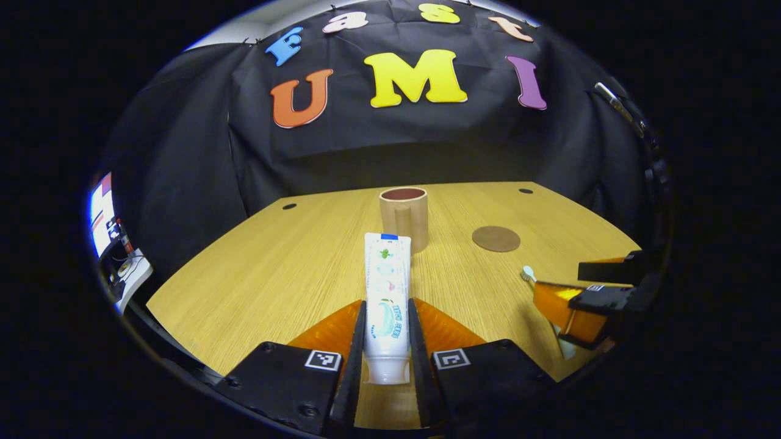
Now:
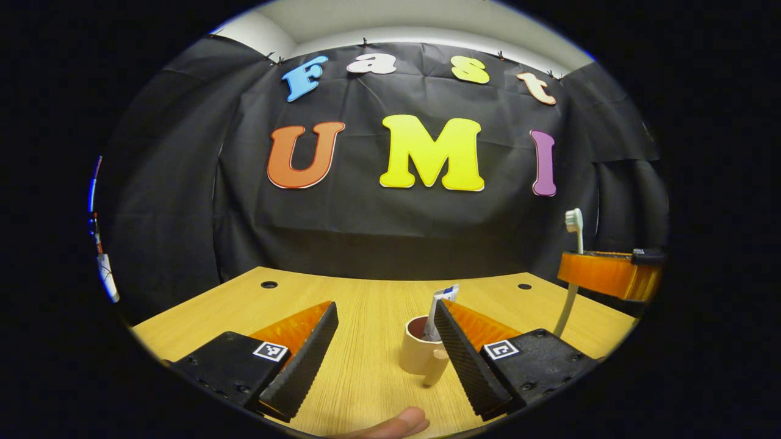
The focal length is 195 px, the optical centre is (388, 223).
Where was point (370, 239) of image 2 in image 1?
[370, 152]
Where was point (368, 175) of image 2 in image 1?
[360, 101]
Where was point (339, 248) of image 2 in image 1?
[346, 164]
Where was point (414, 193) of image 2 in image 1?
[403, 109]
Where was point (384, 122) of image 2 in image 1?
[366, 61]
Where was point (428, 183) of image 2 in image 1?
[414, 99]
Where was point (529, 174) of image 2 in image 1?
[513, 89]
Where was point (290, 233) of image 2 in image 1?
[304, 161]
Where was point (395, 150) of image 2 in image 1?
[379, 79]
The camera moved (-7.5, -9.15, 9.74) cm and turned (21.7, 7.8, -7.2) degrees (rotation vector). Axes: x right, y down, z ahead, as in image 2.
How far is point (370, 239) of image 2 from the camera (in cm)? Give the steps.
In image 1: (370, 152)
Lens distortion: too large to triangulate
Depth ≈ 57.1 cm
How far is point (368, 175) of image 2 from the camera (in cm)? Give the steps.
In image 1: (360, 101)
Lens distortion: too large to triangulate
Depth ≈ 57.8 cm
